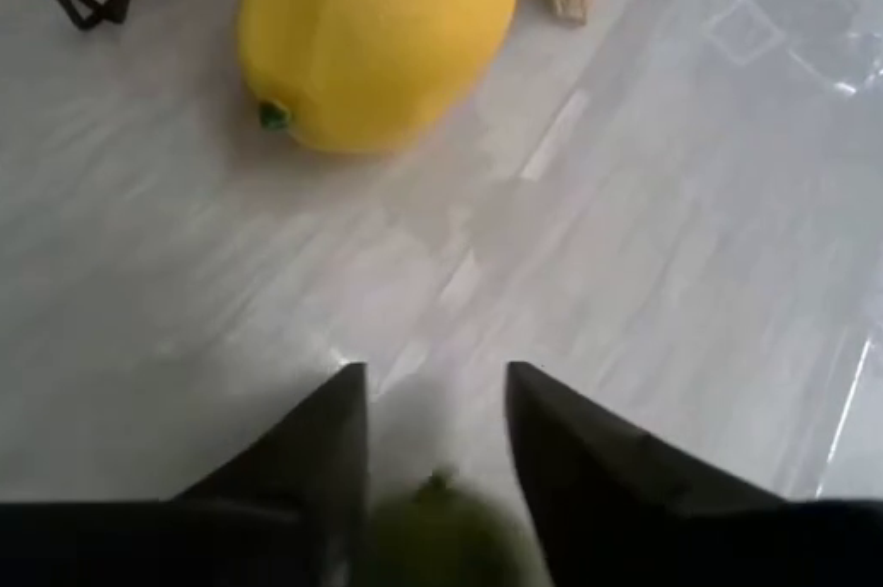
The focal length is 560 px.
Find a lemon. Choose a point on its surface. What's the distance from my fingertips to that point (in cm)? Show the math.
Where the fingertips would meet: pixel (437, 388), depth ≈ 10.9 cm
Lemon: pixel (374, 58), depth ≈ 10.1 cm
Forward = object depth − fingertip depth = 10.1 − 10.9 = -0.8 cm
Right of the fingertips ≈ -1.2 cm
Down from the fingertips ≈ -6.1 cm
Total distance = √(forward² + right² + down²) = √((-0.8)² + (-1.2)² + (-6.1)²) = 6.3 cm
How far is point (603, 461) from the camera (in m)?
0.076
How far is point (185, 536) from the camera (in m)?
0.046
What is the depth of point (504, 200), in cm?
15.0
